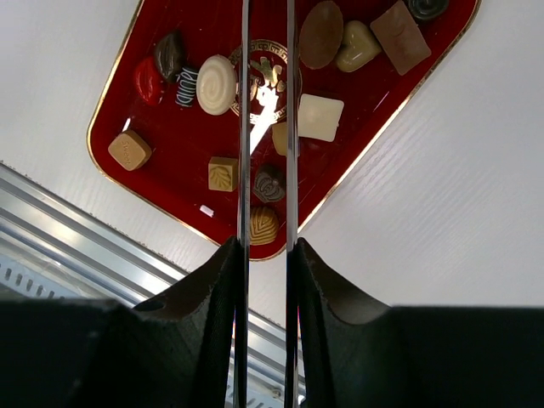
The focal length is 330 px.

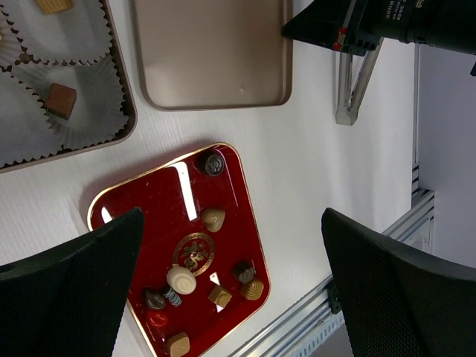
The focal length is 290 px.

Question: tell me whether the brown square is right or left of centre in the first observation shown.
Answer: Right.

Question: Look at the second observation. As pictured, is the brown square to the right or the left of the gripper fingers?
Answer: Left.

